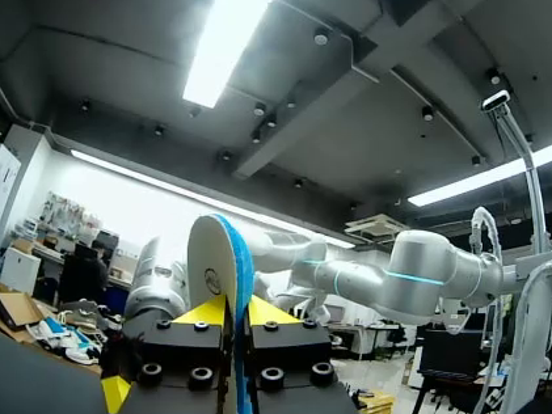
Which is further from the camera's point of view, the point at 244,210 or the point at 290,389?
the point at 244,210

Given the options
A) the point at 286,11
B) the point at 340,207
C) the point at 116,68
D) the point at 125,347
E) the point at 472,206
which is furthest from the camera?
the point at 340,207

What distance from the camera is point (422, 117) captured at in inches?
118.06

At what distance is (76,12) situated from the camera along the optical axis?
1.965 metres

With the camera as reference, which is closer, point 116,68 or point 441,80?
point 441,80

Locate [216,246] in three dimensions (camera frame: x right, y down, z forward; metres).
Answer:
(-0.027, 0.018, 0.123)

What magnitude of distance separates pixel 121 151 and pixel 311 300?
400.3 centimetres

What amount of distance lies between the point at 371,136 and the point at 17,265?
17.273ft

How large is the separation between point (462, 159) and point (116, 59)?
5.178 m

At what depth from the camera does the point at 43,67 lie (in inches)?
108.79

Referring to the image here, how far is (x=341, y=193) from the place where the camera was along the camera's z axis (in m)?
5.439

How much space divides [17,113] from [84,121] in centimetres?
140.2

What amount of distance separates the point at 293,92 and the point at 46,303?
4.683 m

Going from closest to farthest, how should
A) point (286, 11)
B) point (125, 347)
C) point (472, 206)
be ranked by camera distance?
point (125, 347), point (286, 11), point (472, 206)

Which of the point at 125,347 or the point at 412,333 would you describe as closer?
the point at 125,347

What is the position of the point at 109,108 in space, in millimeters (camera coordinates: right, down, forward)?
(-2745, -1664, 3814)

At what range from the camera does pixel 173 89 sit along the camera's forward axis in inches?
131.01

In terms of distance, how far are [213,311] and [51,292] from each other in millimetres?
4724

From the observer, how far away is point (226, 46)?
1560 millimetres

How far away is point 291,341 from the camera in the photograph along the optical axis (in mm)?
79

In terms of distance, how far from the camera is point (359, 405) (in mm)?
1775

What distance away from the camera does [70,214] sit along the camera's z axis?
152.50 inches

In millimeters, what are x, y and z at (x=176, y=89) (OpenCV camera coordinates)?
(-1311, -1590, 3324)
